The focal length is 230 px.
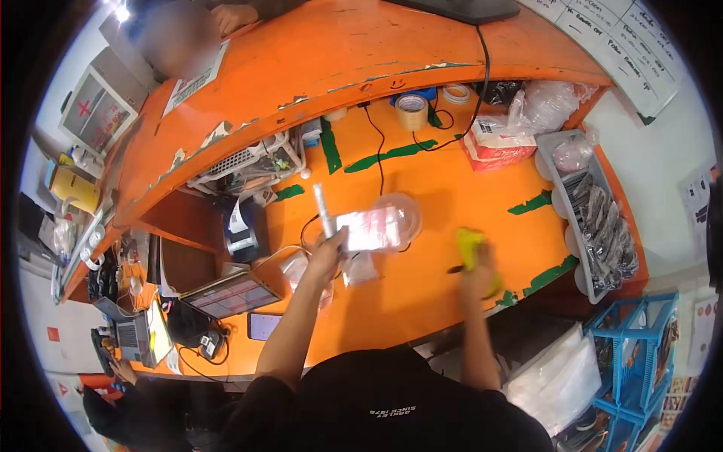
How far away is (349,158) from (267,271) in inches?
15.72

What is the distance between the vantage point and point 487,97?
64.9cm

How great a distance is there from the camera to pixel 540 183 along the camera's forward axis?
569 mm

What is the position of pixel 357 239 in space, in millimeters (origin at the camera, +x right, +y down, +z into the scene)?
(-31, 9, 442)

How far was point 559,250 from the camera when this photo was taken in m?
0.520

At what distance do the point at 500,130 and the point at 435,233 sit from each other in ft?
1.087

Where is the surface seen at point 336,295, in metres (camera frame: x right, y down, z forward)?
(-0.091, 0.150, 0.558)

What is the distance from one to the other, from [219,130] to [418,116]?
0.579 m

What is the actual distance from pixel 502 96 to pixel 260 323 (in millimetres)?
1049

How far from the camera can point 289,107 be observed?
0.230m

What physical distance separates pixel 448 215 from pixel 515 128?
0.297 m

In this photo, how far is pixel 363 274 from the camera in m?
0.559

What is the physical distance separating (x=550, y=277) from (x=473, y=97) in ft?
2.173

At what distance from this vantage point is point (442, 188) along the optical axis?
1.988ft

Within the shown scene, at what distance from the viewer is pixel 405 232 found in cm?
56.2

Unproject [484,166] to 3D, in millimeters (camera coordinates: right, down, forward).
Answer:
(312, -193, 579)

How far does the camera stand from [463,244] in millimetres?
539

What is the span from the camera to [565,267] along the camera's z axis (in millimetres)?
507
